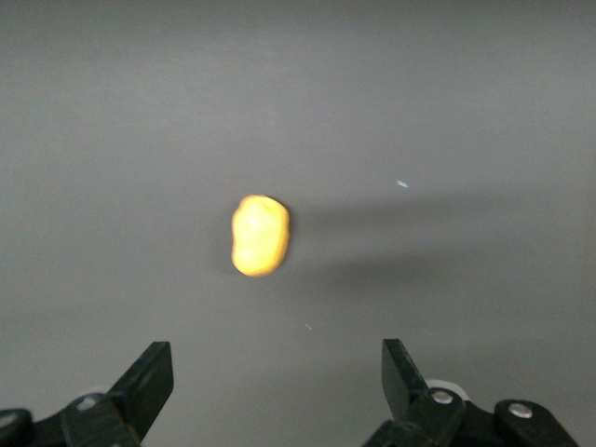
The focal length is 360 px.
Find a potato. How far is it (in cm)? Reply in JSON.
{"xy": [261, 235], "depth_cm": 40.0}
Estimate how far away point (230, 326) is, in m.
0.476
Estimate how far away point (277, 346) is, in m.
0.483
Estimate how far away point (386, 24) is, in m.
0.394
